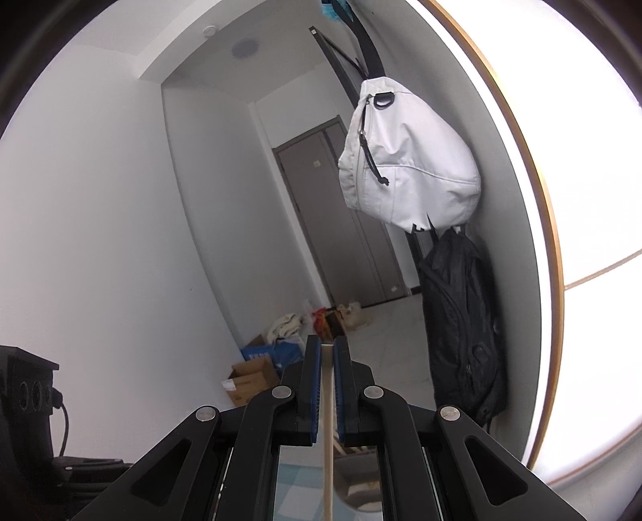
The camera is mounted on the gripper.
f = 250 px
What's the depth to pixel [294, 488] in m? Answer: 0.35
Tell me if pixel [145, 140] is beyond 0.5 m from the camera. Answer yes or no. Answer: Yes
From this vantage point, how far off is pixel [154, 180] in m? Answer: 1.09
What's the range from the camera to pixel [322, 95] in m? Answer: 2.14
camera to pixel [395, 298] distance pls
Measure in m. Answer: 2.52
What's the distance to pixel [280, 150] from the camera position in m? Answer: 2.47
